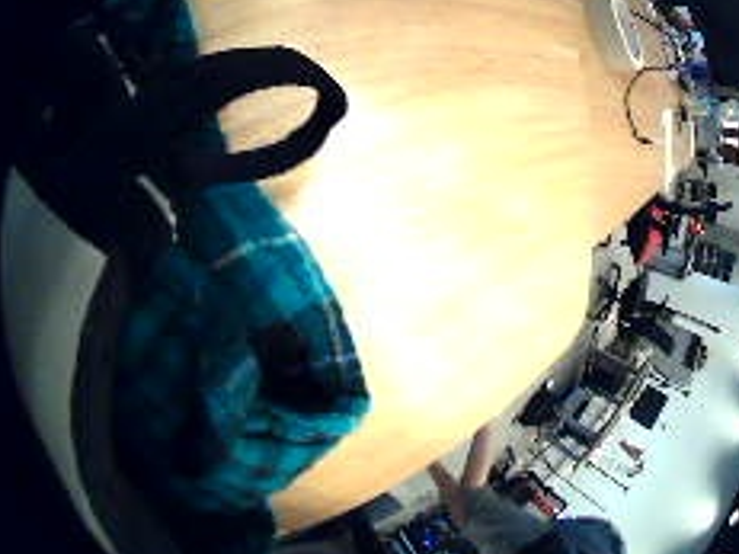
Prompt: Tell me by how much the spot at pixel (430, 353) is farther from the camera than the spot at pixel (382, 104). No need to be exact.
Response: Depth difference is 4cm.

Prompt: I'd like the distance from the camera to the spot at pixel (372, 203). No need to be exact.
Response: That's 7cm.

Prompt: Tell me if the spot at pixel (577, 222) is nearer to the camera than 8cm.
Response: no

Prompt: Along the viewing direction, how far away is the spot at pixel (583, 373)? No need to be exact.
Response: Somewhere near 234cm.

